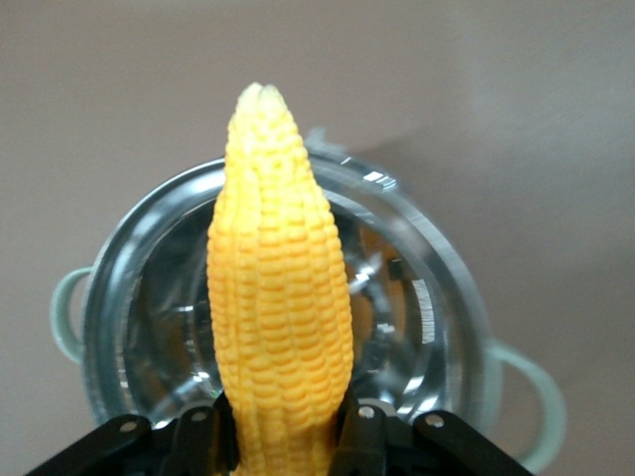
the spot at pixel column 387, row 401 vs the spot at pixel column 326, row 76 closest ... the spot at pixel column 387, row 401
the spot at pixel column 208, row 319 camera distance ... 23.7 cm
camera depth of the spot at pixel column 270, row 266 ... 11.3 cm
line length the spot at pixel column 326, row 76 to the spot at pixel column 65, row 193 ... 28.5 cm
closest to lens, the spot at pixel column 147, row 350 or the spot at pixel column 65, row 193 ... the spot at pixel column 147, row 350
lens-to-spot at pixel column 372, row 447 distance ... 9.3 cm
